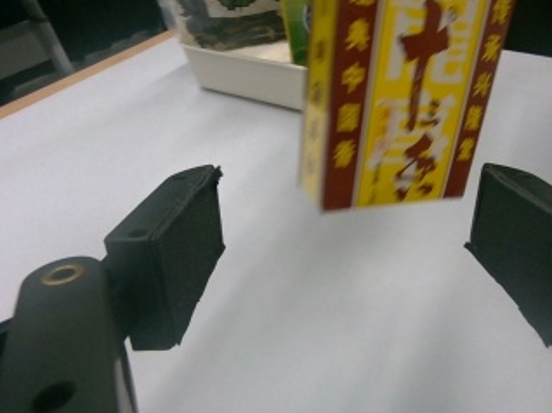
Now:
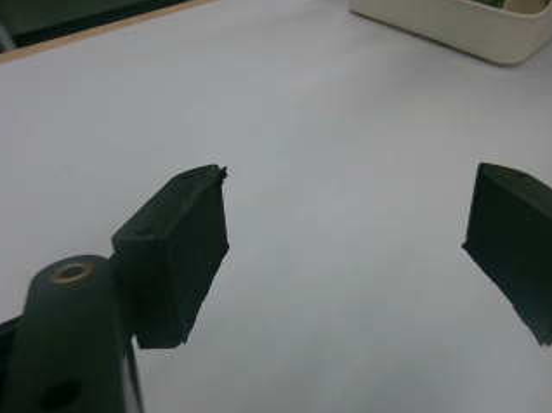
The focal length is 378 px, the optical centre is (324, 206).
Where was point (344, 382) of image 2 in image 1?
out of view
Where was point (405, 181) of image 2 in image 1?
[269, 328]
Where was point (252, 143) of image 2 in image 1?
hidden
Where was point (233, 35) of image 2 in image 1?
[58, 148]
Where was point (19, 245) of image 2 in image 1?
out of view
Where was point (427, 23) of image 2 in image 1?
[281, 94]
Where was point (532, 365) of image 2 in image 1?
out of view
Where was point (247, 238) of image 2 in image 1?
out of view
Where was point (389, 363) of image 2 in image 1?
out of view
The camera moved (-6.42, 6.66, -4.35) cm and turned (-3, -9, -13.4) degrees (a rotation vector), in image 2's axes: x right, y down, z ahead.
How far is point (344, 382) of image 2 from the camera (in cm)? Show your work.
Same point in image 1: out of view, so can't triangulate
Depth ~ 16.2 cm
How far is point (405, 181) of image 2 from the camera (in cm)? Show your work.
Same point in image 1: (269, 328)
Lens distortion: small
With the camera's turn undone = (269, 328) rotated by (3, 9, 13.4) degrees = (305, 296)
Disparity in y = 296 - 181 = 115 px
Pixels from centre = 296 - 206 = 90 px
Depth = (focal length * move down - pixels from centre * move ahead) / disparity = (378 * 6.66 - 90 * (-4.35)) / 115 = (2517.48 - (-391.5)) / 115 = 2908.98 / 115 = 25.3 cm
